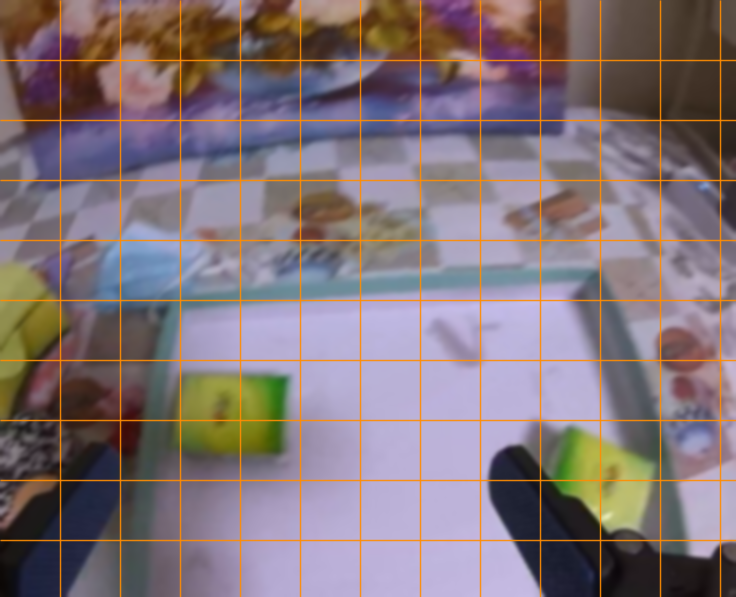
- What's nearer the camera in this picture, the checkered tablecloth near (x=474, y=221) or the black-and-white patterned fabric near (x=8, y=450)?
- The closer one is the black-and-white patterned fabric.
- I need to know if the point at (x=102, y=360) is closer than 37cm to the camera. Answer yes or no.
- yes
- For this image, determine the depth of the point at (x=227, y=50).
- 34.9cm from the camera.
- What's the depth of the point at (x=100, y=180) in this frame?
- I'd estimate 39.7cm.
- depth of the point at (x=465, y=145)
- About 40.8cm from the camera.
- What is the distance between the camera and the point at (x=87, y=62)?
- Somewhere near 32.6cm.
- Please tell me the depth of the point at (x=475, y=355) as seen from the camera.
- It's roughly 27.0cm from the lens.
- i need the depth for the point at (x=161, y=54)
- Maybe 33.9cm.
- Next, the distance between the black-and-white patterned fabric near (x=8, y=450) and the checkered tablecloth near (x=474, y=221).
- Best guess: 36.3cm.
